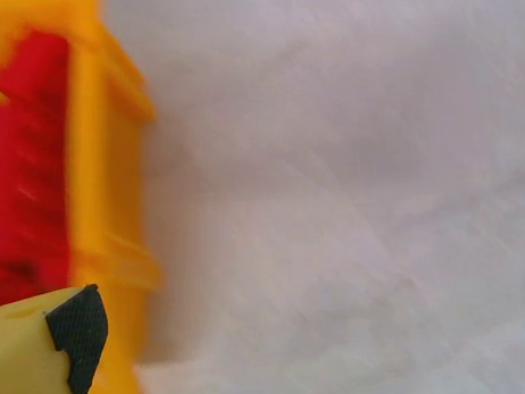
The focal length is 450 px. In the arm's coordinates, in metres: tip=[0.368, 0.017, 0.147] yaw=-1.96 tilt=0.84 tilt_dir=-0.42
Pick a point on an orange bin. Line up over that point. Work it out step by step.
Orange bin: pixel (110, 72)
Spot straight below the gripper: (315, 316)
Offset right in the picture ≈ -0.090 m
Offset up in the picture ≈ 0.100 m
Picture right, in the arm's axes = (cos(yaw), sin(yaw)) = (cos(-1.96), sin(-1.96)) = (-0.379, -0.925)
Picture up, in the arm's axes = (-sin(yaw), cos(yaw)) = (0.925, -0.379)
Move = offset right · picture right + offset up · picture up = -0.090 · (-0.379, -0.925) + 0.100 · (0.925, -0.379) = (0.127, 0.045) m
Target = tip + move = (0.368, 0.017) + (0.127, 0.045) = (0.495, 0.062) m
Distance to move = √(0.127² + 0.045²) = 0.135 m
Lined up before moving (within 0.02 m)? 0.135 ≥ 0.02, so no
